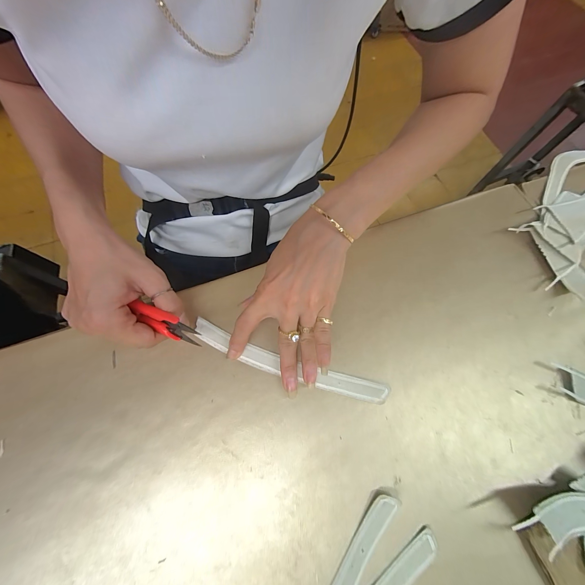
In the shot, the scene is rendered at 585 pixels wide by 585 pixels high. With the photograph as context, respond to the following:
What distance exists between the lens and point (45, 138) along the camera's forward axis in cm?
23.2

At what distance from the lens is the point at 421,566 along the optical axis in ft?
0.635

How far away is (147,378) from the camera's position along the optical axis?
0.787 feet

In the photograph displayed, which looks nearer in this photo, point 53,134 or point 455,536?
point 455,536

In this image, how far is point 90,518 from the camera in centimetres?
20.3

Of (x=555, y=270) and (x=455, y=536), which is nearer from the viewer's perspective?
(x=455, y=536)

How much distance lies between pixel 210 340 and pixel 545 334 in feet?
1.115

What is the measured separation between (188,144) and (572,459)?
1.361 feet

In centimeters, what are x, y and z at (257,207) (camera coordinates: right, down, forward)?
(-4.4, -10.8, 32.0)

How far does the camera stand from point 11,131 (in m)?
1.297

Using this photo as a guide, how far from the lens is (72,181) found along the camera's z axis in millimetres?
223

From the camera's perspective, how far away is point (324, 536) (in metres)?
0.202

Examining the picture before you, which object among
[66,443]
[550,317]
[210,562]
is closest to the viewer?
[210,562]

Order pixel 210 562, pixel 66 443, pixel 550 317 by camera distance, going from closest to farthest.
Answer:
pixel 210 562 → pixel 66 443 → pixel 550 317

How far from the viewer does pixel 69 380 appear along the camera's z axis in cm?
23.6

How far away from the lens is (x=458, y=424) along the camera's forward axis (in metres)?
0.230

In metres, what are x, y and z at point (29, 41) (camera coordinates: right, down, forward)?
(-0.145, -0.139, 0.140)

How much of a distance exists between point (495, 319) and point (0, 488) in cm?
47.4

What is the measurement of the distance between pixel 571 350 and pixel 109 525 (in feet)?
1.460

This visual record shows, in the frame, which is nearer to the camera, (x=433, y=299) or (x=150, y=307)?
(x=150, y=307)

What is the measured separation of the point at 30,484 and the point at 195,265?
0.261 meters

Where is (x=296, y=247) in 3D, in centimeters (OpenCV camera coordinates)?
(0.4, -4.0, 22.2)
